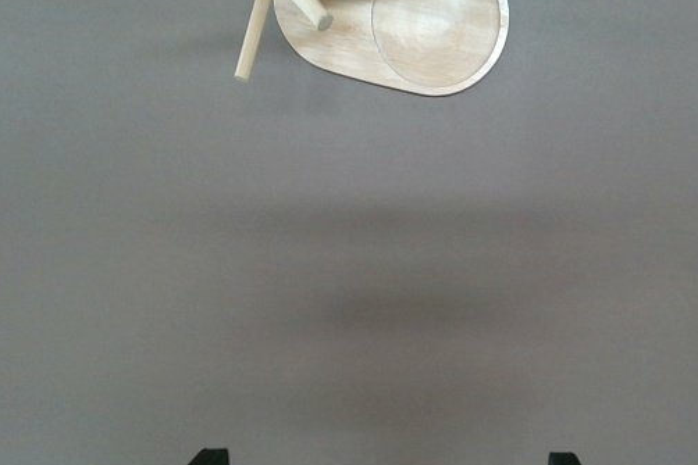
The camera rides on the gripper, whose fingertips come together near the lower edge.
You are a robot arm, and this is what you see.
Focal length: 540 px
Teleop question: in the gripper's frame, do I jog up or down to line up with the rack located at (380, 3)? up
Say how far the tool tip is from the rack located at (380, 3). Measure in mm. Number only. 437
